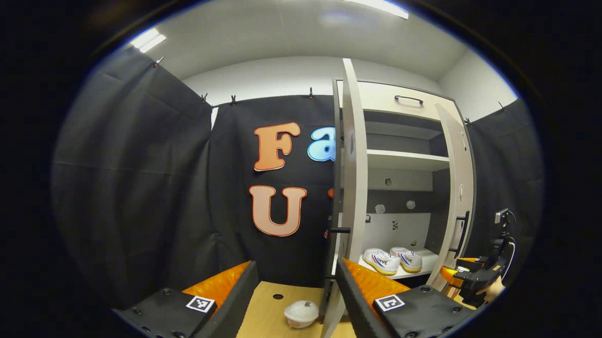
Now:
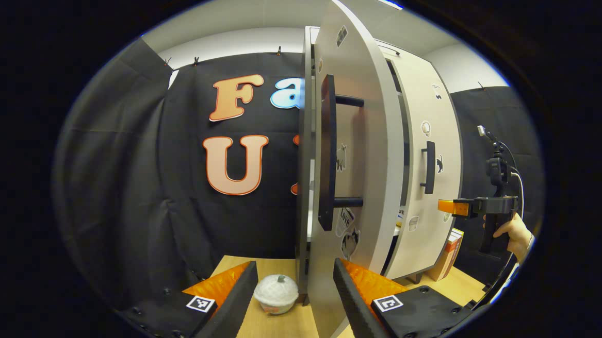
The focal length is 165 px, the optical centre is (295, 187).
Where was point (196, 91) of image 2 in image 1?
[238, 135]
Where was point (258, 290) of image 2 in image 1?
[288, 310]
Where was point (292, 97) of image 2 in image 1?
[326, 149]
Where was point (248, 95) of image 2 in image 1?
[288, 146]
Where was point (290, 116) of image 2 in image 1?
[325, 169]
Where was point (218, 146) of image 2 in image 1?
[263, 194]
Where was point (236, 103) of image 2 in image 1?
[277, 154]
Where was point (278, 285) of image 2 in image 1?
[304, 308]
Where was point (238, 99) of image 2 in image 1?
[279, 149]
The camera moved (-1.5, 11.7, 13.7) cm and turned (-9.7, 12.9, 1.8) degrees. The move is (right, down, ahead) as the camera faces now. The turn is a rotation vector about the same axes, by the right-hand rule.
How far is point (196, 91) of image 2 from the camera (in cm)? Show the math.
In image 1: (238, 135)
Lens distortion: too large to triangulate
Estimated depth ≈ 64.3 cm
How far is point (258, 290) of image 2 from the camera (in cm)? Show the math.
In image 1: (288, 310)
Lens distortion: too large to triangulate
Estimated depth ≈ 36.2 cm
